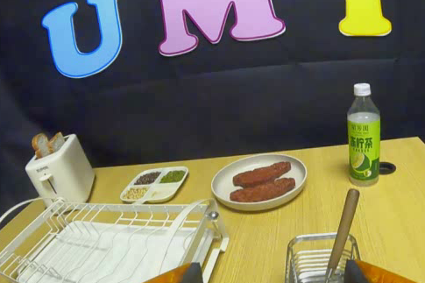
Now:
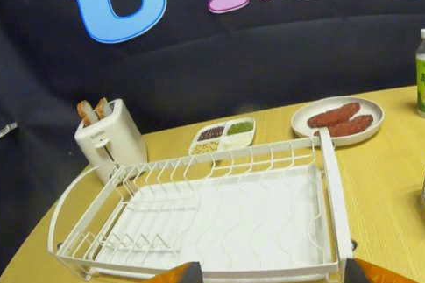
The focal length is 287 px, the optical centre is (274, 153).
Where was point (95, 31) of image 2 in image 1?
[61, 64]
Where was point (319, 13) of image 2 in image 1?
[269, 59]
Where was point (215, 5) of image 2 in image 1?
[165, 48]
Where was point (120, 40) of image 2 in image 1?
[81, 76]
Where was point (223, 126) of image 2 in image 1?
[160, 172]
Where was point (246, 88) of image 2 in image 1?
[191, 133]
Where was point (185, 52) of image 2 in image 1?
[136, 93]
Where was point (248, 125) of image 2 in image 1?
[180, 175]
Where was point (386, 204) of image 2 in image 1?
[261, 280]
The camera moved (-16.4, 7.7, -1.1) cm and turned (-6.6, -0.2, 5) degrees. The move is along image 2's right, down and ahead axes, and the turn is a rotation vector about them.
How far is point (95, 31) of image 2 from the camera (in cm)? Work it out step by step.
Match in image 1: (61, 64)
Lens distortion: too large to triangulate
Depth ≈ 65.0 cm
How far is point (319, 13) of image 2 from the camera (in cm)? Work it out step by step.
Match in image 1: (269, 59)
Lens distortion: too large to triangulate
Depth ≈ 68.9 cm
